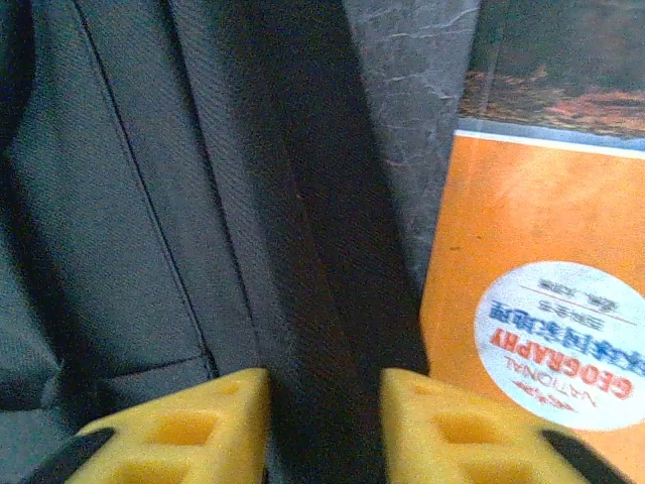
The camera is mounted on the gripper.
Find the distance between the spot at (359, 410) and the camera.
9.4cm.
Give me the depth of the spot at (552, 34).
10.2cm.
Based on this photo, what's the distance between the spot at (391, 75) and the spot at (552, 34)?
5.5cm.
